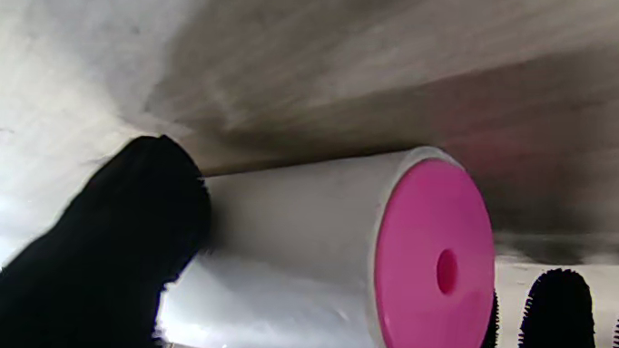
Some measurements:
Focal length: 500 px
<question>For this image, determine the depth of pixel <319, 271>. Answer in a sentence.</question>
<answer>Relative to the camera, pixel <319, 271> sits at a depth of 7.8 cm.</answer>
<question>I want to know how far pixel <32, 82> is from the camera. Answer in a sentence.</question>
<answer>The scene depth at pixel <32, 82> is 11.4 cm.</answer>
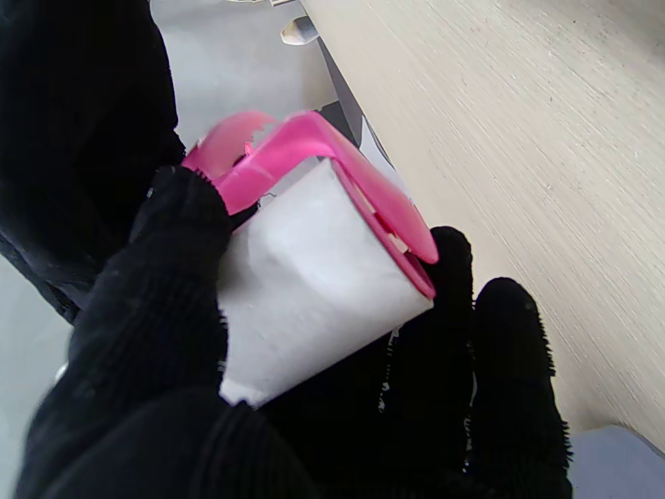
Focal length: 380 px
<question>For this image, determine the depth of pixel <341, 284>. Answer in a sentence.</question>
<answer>Relative to the camera, pixel <341, 284> sits at a depth of 8.7 cm.</answer>
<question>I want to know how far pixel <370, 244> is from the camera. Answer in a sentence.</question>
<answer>The scene depth at pixel <370, 244> is 8.4 cm.</answer>
